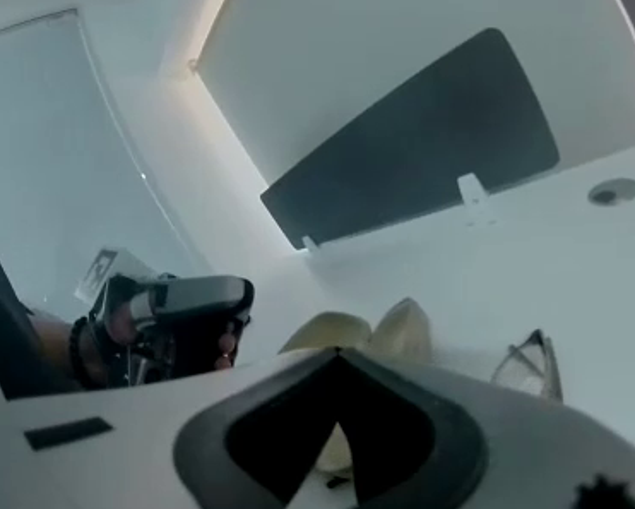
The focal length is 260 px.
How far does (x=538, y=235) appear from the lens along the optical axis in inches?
9.72

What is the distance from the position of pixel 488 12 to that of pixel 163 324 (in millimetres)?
723

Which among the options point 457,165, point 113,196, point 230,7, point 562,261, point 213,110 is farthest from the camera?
point 213,110

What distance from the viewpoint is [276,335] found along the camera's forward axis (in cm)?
48.7

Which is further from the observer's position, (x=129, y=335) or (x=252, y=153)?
(x=252, y=153)

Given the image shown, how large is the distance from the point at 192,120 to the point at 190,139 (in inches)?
3.87

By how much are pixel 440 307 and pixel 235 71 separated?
3.525ft

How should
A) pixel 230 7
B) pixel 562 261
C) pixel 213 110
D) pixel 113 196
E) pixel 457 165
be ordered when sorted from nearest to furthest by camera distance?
pixel 562 261 → pixel 457 165 → pixel 230 7 → pixel 113 196 → pixel 213 110

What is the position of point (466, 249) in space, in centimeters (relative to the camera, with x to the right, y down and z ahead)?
(20.9, -0.3, 33.0)

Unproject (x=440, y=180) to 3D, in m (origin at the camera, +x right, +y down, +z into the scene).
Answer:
(0.231, -0.135, 0.437)

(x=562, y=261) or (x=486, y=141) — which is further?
(x=486, y=141)

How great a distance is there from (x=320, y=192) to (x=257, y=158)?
564mm

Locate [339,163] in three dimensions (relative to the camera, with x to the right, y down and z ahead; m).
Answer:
(0.050, -0.208, 0.564)

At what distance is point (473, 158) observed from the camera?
37.1 cm

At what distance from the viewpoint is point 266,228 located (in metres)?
1.16

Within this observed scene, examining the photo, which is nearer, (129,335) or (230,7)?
(129,335)

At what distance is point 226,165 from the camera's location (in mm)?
1088

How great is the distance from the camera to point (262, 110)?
0.89m

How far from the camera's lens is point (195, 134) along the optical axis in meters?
1.02

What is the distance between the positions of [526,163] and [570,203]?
113mm

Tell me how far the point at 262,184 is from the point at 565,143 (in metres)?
1.12

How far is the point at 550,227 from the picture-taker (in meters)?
0.24

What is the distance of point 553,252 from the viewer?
212 millimetres
